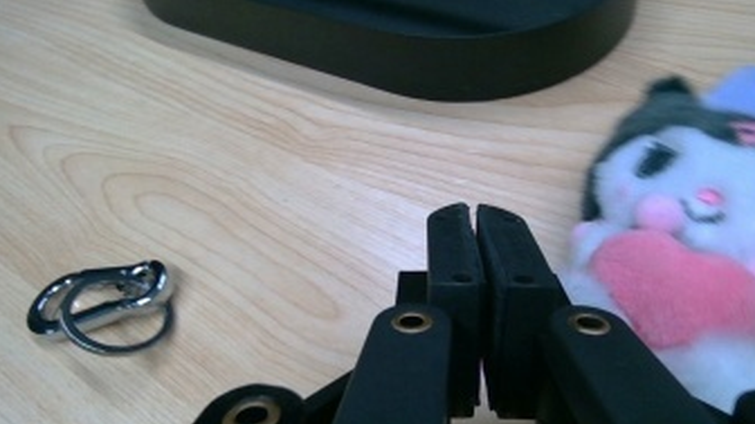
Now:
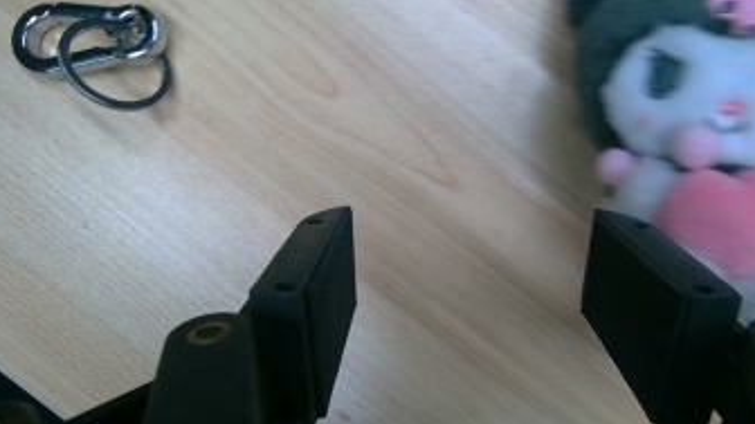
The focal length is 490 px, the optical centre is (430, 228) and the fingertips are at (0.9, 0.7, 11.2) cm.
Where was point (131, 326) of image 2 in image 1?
out of view
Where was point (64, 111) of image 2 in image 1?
[58, 371]
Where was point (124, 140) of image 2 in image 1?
[111, 393]
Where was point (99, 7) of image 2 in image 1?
[116, 268]
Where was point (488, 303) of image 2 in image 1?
out of view
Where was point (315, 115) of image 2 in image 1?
[316, 340]
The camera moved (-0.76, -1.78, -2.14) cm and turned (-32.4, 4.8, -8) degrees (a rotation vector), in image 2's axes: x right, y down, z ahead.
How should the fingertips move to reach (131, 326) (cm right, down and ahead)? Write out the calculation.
In image 1: out of view, so can't triangulate
Estimated depth ≈ 15.3 cm
Right of the camera = (x − centre x) × depth / focal length = (131 − 430) × 15.3 / 490 = -9.3 cm
Down from the camera = (y − centre y) × depth / focal length = (326 − 228) × 15.3 / 490 = 3.1 cm
From the fingertips = (right, down, depth) − fingertips = (-9.3, 3.1, 15.3) − (0.9, 0.7, 11.2) = (-10.2, 2.4, 4.1) cm
Is that point where the fingertips would close? no
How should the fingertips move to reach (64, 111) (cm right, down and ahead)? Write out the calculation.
In image 1: (58, 371)
Lens distortion: small
Without the rotation = (58, 371) rotated by (32.4, -4.8, 8) degrees = (-22, 24)
Parallax in y = 24 − 111 = -87 px
Pixels from centre = 24 − 228 = -204 px
Depth = (focal length × move down − pixels from centre × move ahead) / parallax = (490 × (-1.78) − (-204) × (-2.14)) / (-87) = (-872.2 − 436.56) / (-87) = -1308.76 / (-87) = 15.0 cm
Right of the camera ≈ -11.3 cm
Down from the camera ≈ -3.7 cm
From the fingertips = (right, down, depth) − fingertips = (-11.3, -3.7, 15.0) − (0.9, 0.7, 11.2) = (-12.2, -4.4, 3.8) cm
Is that point where the fingertips would close? no
